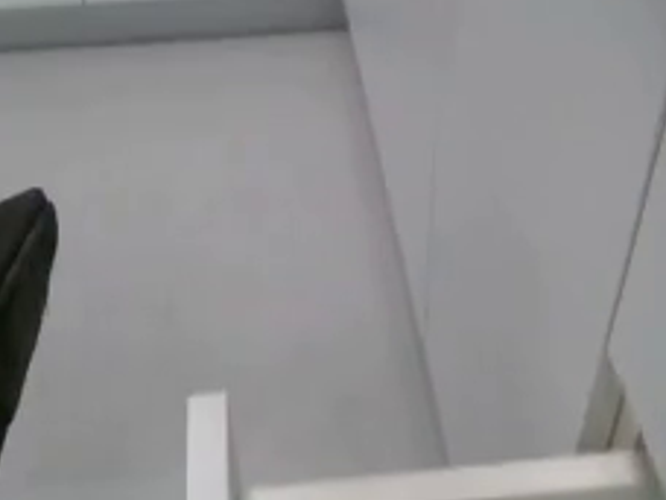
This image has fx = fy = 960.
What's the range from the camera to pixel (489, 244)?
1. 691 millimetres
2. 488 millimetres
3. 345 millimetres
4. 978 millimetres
1
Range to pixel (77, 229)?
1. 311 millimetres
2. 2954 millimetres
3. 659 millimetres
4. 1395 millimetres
4
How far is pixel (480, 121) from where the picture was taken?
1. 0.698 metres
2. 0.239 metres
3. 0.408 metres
1
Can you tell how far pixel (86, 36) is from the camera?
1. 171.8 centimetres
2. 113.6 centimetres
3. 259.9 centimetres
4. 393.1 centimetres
1
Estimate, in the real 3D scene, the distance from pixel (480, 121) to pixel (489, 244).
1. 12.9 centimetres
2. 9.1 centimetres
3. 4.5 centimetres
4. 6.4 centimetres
2
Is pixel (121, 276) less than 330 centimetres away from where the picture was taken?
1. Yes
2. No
1
